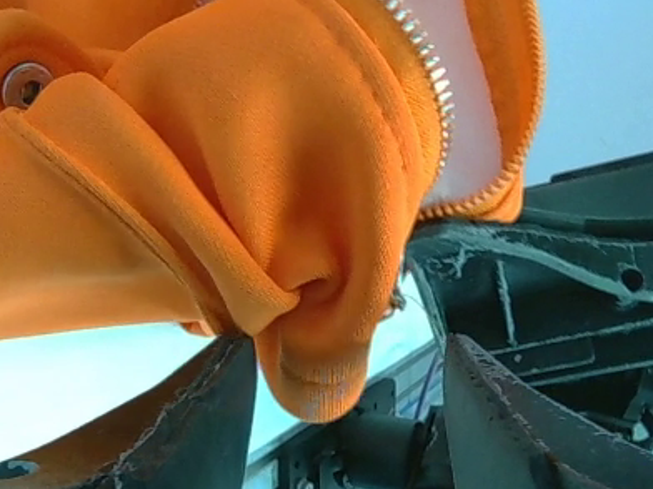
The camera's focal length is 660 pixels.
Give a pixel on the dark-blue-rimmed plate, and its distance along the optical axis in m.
can't see any dark-blue-rimmed plate
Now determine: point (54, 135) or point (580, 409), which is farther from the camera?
point (580, 409)
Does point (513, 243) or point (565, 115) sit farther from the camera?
point (565, 115)
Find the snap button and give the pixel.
(25, 82)
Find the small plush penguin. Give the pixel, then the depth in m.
no small plush penguin in this image
